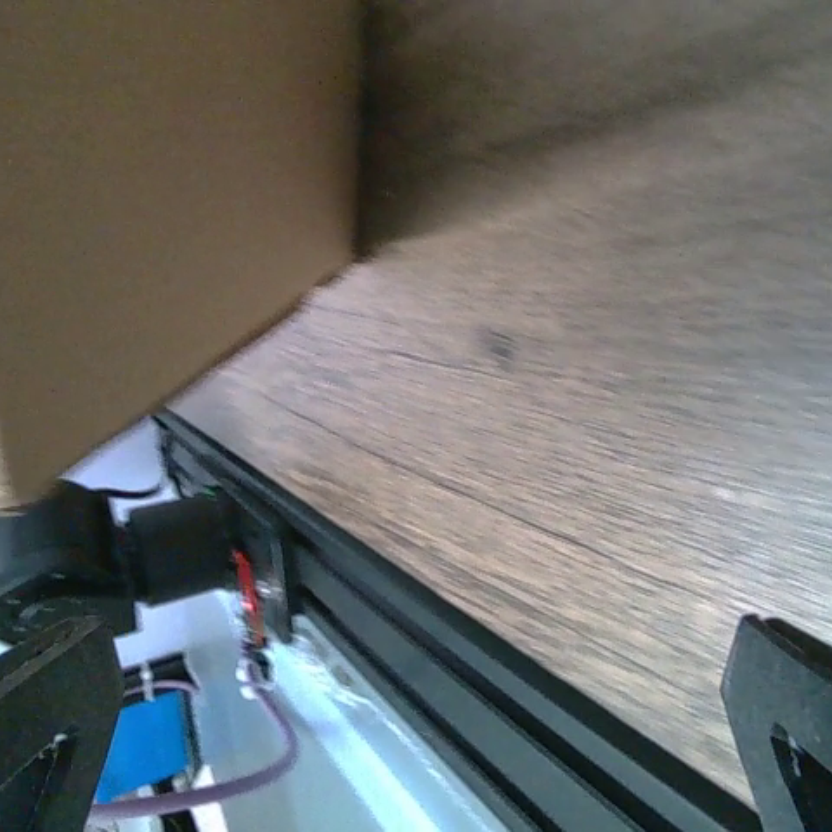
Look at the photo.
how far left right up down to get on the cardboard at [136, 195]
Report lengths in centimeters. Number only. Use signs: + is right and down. (-5.1, -5.7)
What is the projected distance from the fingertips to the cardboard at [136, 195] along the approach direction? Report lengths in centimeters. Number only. 5.1
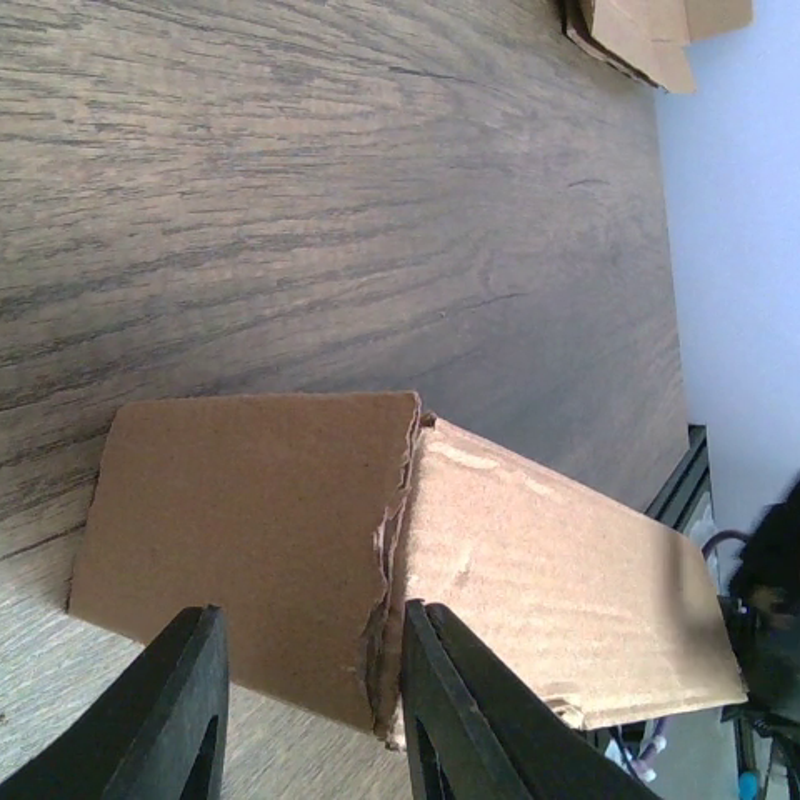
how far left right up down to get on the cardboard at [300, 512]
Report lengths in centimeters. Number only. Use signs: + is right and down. (-0.2, -0.9)
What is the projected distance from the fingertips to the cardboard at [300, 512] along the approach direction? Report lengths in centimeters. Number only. 2.1
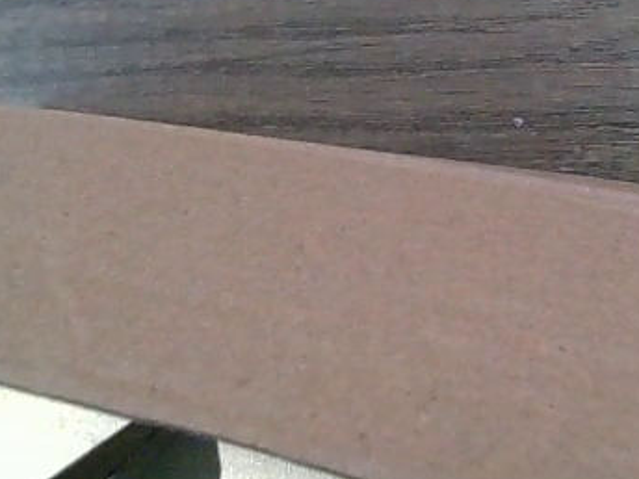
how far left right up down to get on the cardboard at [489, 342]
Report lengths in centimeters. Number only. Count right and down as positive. (0.7, -1.5)
